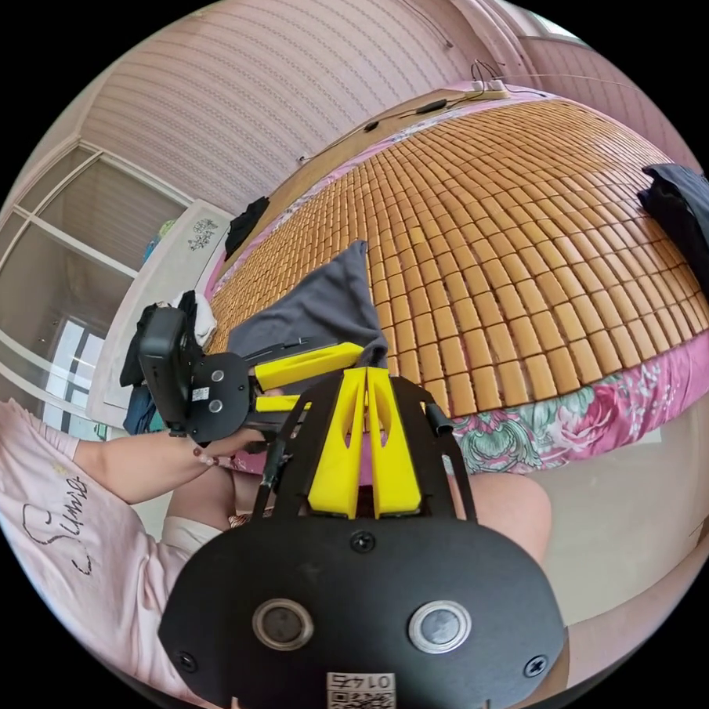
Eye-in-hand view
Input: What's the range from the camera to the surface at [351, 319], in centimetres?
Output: The depth is 32.6 centimetres.
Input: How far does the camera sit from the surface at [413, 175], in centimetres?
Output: Around 40.3 centimetres.
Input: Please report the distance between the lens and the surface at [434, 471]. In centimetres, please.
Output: It's about 6.2 centimetres away.
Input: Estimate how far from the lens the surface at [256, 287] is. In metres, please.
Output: That's 0.683 metres.
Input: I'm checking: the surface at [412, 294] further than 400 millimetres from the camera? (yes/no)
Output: No
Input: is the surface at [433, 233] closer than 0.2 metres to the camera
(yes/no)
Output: No
